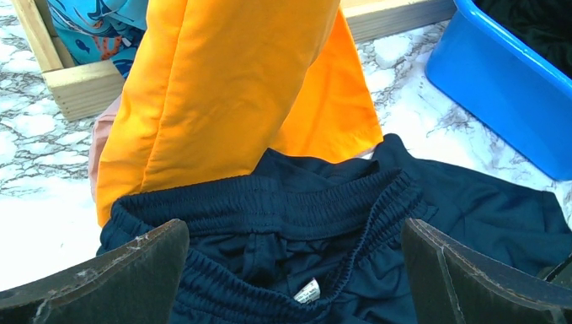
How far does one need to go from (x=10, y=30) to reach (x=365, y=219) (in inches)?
15.61

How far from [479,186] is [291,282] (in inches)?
10.36

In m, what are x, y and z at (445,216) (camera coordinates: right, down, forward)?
(0.154, 0.052, 0.339)

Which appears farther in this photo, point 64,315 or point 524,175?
point 524,175

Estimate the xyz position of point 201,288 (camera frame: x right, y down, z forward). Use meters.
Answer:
(-0.060, 0.091, 0.262)

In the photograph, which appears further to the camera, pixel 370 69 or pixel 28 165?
pixel 370 69

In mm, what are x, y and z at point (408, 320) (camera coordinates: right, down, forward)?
(110, 141, 310)

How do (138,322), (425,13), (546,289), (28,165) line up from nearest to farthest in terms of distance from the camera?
(546,289), (138,322), (28,165), (425,13)

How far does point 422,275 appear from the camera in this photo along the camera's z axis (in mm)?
118

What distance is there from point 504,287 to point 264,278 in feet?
0.785

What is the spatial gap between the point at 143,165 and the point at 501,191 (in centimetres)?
39.9

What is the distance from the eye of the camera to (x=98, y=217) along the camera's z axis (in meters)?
0.305

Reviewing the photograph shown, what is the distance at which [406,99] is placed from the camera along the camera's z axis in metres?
0.471

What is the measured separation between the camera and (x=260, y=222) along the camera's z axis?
29.4 cm

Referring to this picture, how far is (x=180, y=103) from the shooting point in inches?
8.35

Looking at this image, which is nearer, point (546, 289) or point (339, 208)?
point (546, 289)

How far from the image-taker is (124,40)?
32.6 centimetres

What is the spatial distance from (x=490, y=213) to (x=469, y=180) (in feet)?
0.158

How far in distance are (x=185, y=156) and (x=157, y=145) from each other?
2.7 cm

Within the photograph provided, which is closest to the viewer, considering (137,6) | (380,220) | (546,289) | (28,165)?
(546,289)

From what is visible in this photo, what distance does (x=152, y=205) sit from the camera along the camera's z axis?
0.292 metres

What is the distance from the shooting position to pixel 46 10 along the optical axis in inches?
13.65

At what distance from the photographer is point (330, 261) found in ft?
1.051
